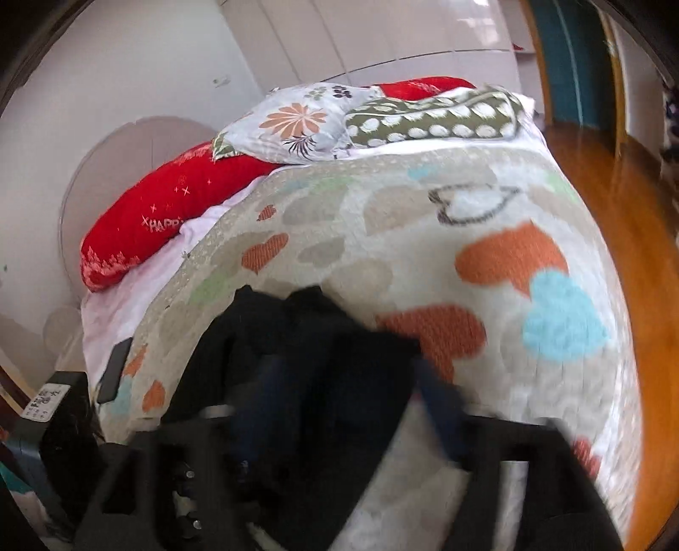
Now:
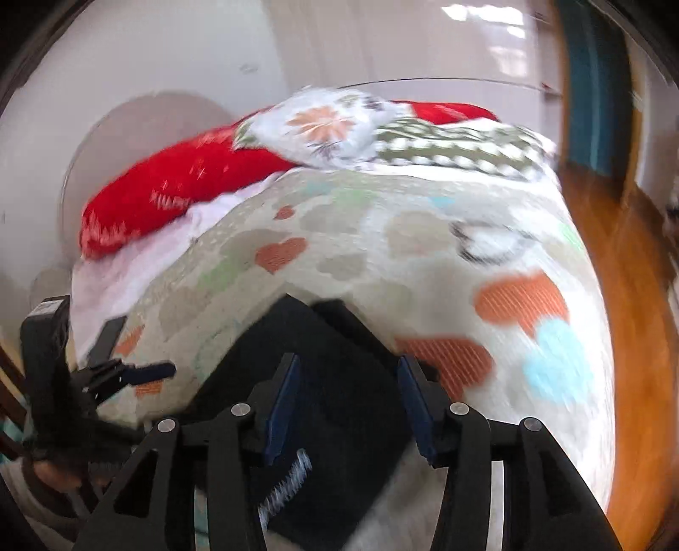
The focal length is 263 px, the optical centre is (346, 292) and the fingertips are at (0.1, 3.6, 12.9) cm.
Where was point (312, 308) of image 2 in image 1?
[289, 299]
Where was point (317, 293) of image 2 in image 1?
[298, 283]
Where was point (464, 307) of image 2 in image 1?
[446, 274]
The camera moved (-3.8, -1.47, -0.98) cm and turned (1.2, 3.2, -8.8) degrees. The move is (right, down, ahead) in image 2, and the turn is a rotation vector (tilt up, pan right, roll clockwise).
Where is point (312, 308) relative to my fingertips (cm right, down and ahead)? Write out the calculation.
Same point in image 1: (289, 299)
Lens distortion: small
With the camera's turn undone = (289, 299) rotated by (-1.2, -3.2, 8.8) degrees = (273, 295)
Shift in x = 273 - 312 = -39 px
Pixels from centre = 273 - 346 = -73 px
Depth = (focal length * move right - pixels from centre * move ahead) / shift = (263 * (-3.8) - (-73) * (-0.98)) / (-39) = (-999.4 - 71.54) / (-39) = -1070.94 / (-39) = 27.5 cm
Right of the camera = (x - centre x) * depth / focal length = (312 - 346) * 27.5 / 263 = -3.6 cm
Down from the camera = (y - centre y) * depth / focal length = (308 - 292) * 27.5 / 263 = 1.7 cm
Offset = (right, down, depth) - fingertips = (-3.6, 1.7, 27.5) - (0.1, 3.6, 12.9) = (-3.7, -1.9, 14.6) cm
Between the fingers? no
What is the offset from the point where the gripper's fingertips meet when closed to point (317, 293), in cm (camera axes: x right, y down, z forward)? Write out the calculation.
Same point in image 1: (298, 283)
Lens distortion: small
With the camera's turn undone = (298, 283) rotated by (-1.2, -3.2, 8.8) degrees = (284, 280)
Shift in x = 284 - 317 = -33 px
Pixels from centre = 284 - 346 = -62 px
Depth = (focal length * move right - pixels from centre * move ahead) / shift = (263 * (-3.8) - (-62) * (-0.98)) / (-33) = (-999.4 - 60.76) / (-33) = -1060.16 / (-33) = 32.1 cm
Right of the camera = (x - centre x) * depth / focal length = (317 - 346) * 32.1 / 263 = -3.5 cm
Down from the camera = (y - centre y) * depth / focal length = (293 - 292) * 32.1 / 263 = 0.1 cm
Offset = (right, down, depth) - fingertips = (-3.5, 0.1, 32.1) - (0.1, 3.6, 12.9) = (-3.6, -3.5, 19.2) cm
Between the fingers? no
